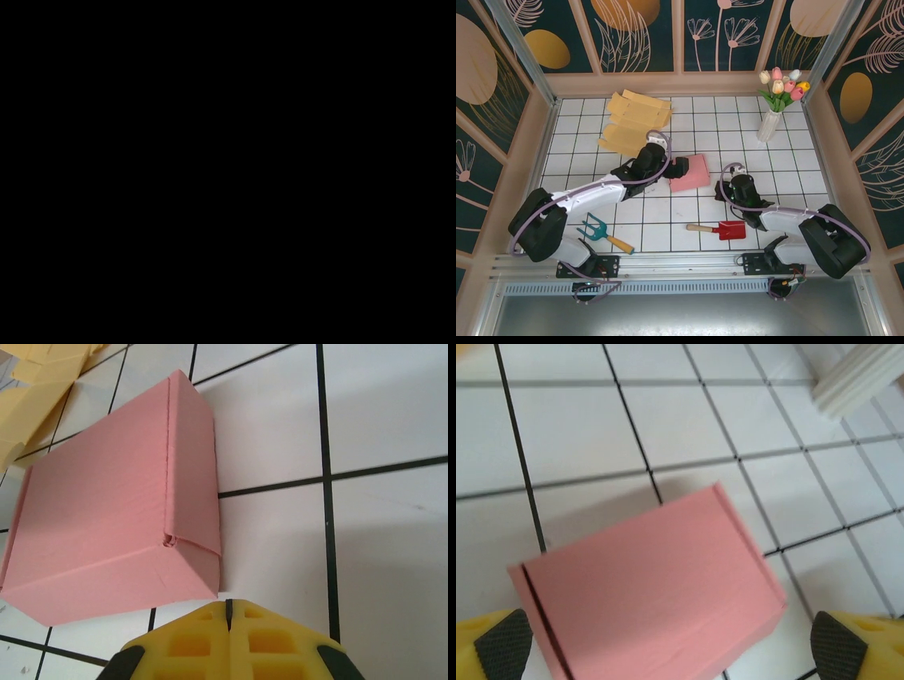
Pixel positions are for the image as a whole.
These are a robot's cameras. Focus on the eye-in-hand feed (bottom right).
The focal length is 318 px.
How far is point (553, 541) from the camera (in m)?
0.225
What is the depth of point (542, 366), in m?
0.285
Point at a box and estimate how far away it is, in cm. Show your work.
Location: (652, 588)
Endpoints: (543, 655), (766, 564)
Size in the image = sqrt((766 - 543)**2 + (655 - 564)**2) = 241 px
Actual size ~ 15.4 cm
Depth = focal length * actual size / size in the image = 318 * 15.4 / 241 = 20.3 cm
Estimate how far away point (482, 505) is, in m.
0.218
